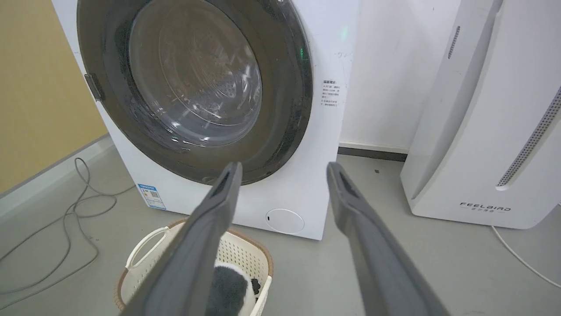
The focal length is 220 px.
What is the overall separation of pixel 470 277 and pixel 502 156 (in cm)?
33.3

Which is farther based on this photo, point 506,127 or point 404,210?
point 404,210

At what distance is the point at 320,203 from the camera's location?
551mm

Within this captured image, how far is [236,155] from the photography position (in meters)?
0.488

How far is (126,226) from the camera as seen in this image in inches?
28.55

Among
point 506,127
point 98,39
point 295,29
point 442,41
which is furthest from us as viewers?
point 442,41

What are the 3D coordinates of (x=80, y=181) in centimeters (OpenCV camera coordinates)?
(-88.2, 11.5, 92.5)

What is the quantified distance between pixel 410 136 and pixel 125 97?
1.004 m

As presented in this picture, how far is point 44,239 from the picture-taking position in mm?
680

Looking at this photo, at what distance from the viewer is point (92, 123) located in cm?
104.3

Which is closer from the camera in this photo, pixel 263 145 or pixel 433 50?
pixel 263 145

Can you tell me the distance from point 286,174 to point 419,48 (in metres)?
0.661

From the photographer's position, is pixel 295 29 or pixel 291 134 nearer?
pixel 295 29

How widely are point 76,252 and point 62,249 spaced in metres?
0.059

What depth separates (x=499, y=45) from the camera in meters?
0.405

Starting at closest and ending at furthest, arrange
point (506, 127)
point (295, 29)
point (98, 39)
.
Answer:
point (295, 29) → point (98, 39) → point (506, 127)

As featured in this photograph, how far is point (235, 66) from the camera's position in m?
0.442

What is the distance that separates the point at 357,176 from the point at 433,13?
2.035 ft

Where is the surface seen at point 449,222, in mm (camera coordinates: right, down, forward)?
(575, 224, 713)

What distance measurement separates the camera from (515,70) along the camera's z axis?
417mm

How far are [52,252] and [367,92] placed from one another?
1.223 metres

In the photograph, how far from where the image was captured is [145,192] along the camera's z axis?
0.705m

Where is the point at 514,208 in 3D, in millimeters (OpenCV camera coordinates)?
(699, 156, 607)
